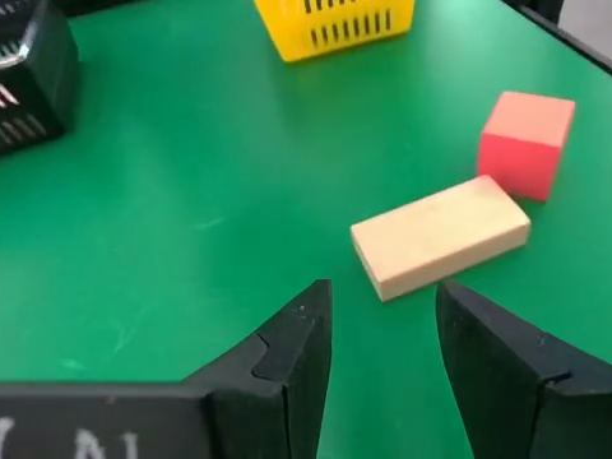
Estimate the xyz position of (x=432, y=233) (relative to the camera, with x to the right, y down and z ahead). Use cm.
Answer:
(4.6, 0.2, 14.5)

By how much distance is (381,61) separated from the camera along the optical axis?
0.264 m

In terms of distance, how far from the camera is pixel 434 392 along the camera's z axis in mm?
124

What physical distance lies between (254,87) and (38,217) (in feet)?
0.474

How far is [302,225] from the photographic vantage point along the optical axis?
0.184 metres

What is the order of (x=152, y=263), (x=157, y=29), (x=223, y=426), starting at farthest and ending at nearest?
(x=157, y=29) > (x=152, y=263) > (x=223, y=426)

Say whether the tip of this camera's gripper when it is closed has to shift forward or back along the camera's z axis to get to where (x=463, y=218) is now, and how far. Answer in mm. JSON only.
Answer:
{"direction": "forward", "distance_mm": 38}

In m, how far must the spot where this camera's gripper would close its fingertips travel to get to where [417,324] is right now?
0.039

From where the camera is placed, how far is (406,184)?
18.7 centimetres

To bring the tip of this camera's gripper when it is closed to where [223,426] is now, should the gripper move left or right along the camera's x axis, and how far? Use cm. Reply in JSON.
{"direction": "left", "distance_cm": 2.8}

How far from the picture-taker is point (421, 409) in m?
0.122

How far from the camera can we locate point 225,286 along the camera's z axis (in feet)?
0.563

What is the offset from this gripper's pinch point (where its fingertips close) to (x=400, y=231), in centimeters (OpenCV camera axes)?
(1.4, -1.9, 4.1)

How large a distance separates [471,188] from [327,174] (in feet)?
0.242

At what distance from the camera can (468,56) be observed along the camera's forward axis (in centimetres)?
24.6

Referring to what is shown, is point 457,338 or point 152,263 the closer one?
point 457,338

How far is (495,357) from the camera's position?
2.75 inches

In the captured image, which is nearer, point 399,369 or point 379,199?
point 399,369

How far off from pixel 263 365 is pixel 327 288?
0.126 feet

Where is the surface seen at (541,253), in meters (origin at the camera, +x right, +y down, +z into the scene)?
(0.088, 0.009, 0.147)

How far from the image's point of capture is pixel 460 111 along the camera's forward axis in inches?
8.37

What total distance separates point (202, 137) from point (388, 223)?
0.143 m

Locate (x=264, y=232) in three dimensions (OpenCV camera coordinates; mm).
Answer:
(-18, 1, 187)

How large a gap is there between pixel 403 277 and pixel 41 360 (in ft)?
0.467

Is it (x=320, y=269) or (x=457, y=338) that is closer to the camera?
(x=457, y=338)

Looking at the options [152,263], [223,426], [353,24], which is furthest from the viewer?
[353,24]

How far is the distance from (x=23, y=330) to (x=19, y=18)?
28.1 centimetres
